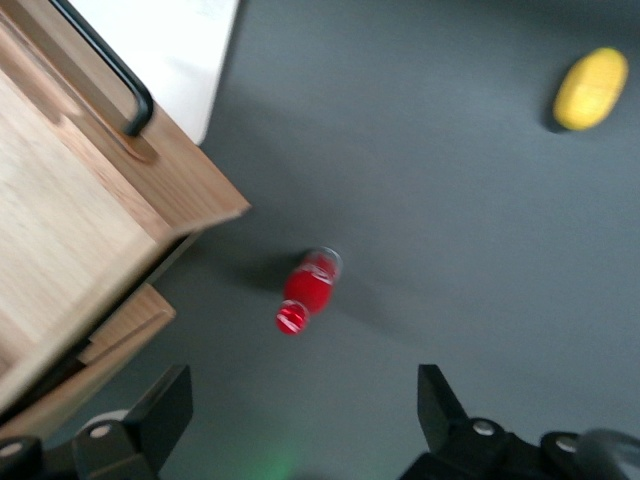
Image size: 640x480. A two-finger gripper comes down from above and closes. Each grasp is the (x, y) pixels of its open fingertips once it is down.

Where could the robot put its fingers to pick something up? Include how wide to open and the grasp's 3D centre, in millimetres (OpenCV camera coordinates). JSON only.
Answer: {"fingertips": [[265, 306], [327, 311]], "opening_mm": 65, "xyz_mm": [-29, 71, 397]}

